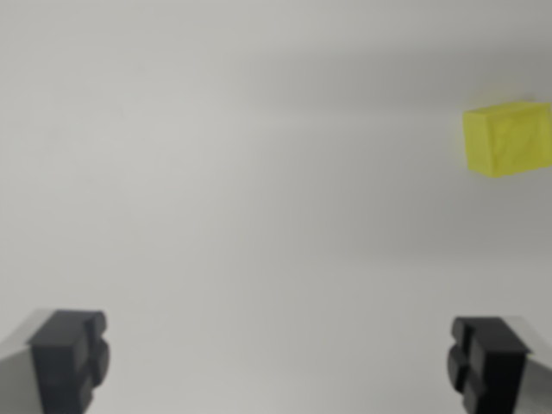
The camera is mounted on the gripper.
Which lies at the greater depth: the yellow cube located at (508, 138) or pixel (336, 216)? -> pixel (336, 216)
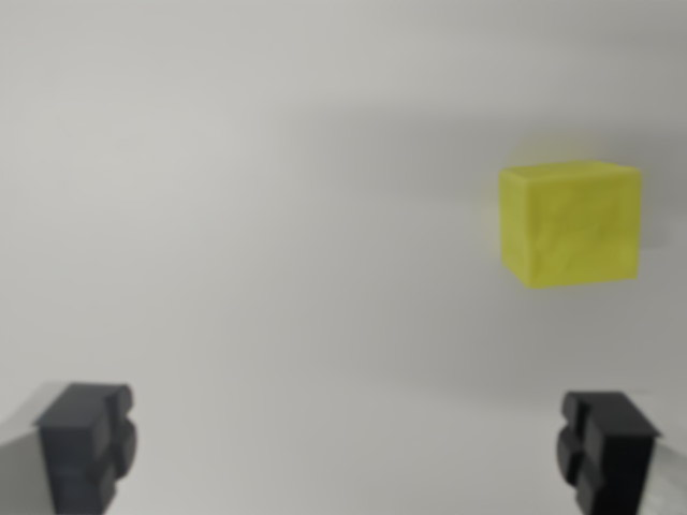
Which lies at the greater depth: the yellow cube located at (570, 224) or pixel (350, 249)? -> pixel (350, 249)
